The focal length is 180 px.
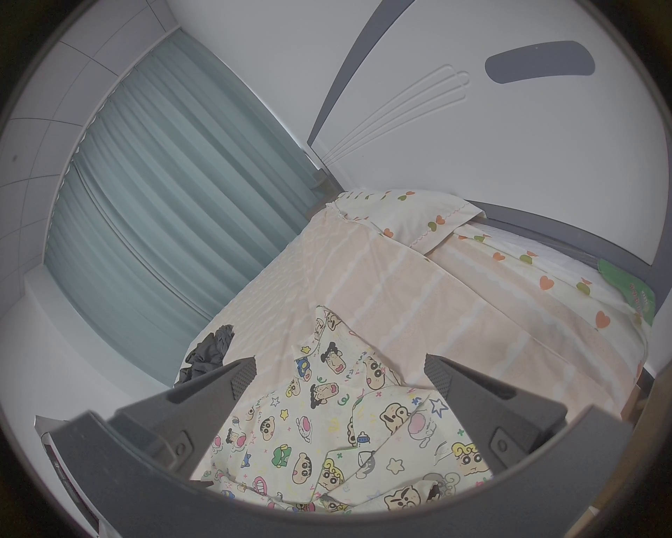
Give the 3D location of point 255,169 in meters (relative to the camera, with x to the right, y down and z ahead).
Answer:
(-0.653, -0.814, 1.286)

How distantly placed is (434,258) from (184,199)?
174.0 cm

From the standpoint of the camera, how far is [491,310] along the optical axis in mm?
197

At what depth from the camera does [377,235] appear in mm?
356

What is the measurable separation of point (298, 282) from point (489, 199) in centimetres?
63.8

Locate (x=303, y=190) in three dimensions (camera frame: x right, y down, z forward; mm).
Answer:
(-280, -687, 1485)

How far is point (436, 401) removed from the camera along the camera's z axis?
0.18 metres

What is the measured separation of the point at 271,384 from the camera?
0.38 m

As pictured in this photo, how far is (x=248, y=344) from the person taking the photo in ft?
2.06

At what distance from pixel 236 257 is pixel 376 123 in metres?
1.46

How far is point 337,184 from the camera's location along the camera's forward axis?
4.088ft

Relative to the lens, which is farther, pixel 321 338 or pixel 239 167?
pixel 239 167

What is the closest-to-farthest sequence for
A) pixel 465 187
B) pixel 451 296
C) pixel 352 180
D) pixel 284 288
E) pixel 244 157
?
pixel 451 296 → pixel 465 187 → pixel 284 288 → pixel 352 180 → pixel 244 157

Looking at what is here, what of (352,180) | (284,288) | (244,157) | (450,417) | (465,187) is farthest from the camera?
(244,157)

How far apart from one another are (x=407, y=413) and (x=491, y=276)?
25.2cm

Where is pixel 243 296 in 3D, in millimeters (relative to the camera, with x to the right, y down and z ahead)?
(-633, 183, 1162)

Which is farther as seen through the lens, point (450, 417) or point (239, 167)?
point (239, 167)

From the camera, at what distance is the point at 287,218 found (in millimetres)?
1510

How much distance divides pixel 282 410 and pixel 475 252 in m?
0.51

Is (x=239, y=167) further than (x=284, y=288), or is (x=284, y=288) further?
(x=239, y=167)

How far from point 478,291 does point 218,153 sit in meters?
1.74

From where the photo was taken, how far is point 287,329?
0.51 metres

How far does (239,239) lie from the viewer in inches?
55.72
